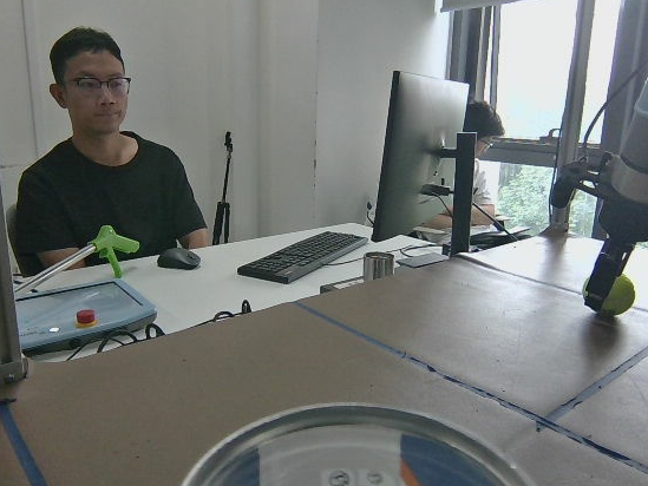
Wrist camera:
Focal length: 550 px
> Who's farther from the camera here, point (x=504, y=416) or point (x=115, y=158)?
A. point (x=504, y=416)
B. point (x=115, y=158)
B.
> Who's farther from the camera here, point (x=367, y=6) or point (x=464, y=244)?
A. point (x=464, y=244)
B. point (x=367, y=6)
B.
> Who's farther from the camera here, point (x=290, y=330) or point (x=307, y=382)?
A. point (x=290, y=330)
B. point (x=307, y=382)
A.
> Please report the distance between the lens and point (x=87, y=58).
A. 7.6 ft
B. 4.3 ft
B.
